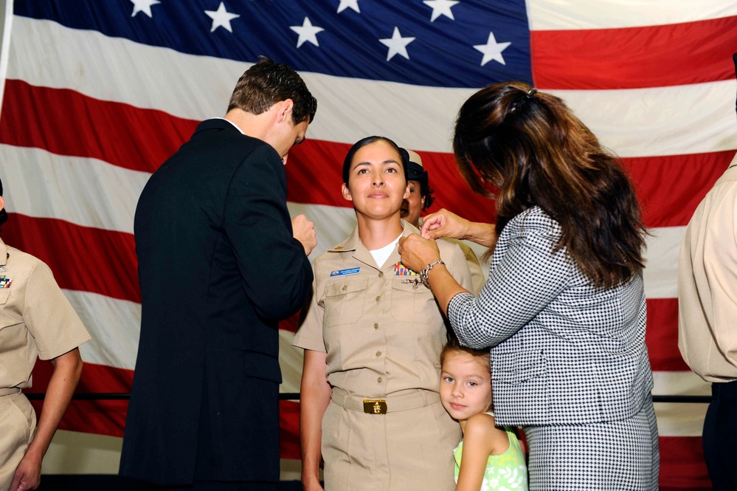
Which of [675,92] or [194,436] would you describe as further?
[675,92]

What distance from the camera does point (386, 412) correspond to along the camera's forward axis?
6.15ft

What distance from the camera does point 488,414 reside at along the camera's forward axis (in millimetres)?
1797

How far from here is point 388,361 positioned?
1908 millimetres

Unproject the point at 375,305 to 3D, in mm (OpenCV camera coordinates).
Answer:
(21, 167, 1992)

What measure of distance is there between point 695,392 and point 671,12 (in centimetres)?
197

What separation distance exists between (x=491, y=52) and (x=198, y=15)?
63.1 inches

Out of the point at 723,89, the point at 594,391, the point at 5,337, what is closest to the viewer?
the point at 594,391

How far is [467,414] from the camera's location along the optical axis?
184cm

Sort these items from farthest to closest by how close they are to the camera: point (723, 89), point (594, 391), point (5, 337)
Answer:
1. point (723, 89)
2. point (5, 337)
3. point (594, 391)

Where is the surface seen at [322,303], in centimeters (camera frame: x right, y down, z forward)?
(-14, 17, 211)

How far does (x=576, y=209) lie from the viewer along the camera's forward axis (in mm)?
1427

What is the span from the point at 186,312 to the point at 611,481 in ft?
3.08

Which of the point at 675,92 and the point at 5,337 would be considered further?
the point at 675,92

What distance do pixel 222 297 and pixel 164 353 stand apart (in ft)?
0.56

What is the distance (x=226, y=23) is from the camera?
3877 mm

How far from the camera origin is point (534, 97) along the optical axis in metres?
1.54

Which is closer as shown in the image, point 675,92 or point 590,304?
point 590,304

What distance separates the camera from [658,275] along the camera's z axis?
143 inches

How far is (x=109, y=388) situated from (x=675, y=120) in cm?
322

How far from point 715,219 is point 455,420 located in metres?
0.82

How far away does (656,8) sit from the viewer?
3.79 metres

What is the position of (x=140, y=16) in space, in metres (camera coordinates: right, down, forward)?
(-1.23, -1.24, 3.86)
